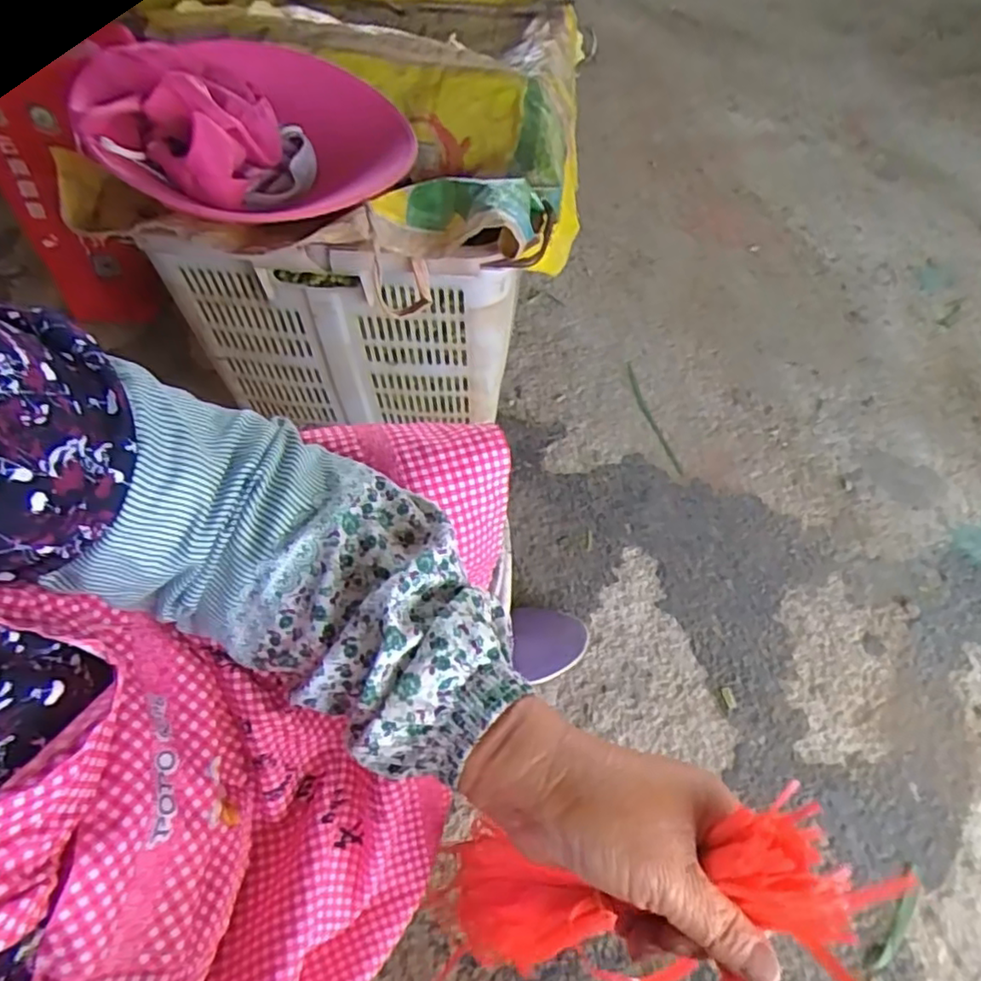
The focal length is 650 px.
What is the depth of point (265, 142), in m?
0.645
